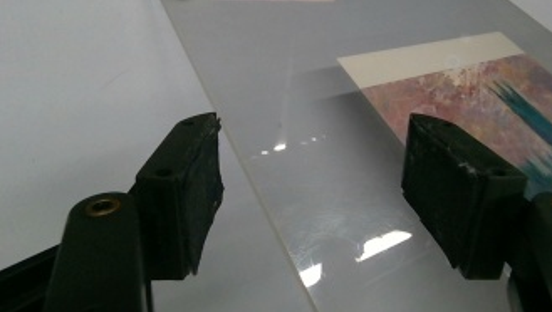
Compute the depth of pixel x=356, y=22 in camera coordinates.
Maybe 23.0 centimeters.

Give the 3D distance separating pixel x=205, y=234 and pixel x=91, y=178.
Around 7.7 centimeters, point to point.

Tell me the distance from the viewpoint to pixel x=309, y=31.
About 21.5 centimeters.

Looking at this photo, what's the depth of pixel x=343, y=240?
16.0 centimeters, roughly.

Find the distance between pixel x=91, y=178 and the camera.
Roughly 14.5 centimeters from the viewpoint.

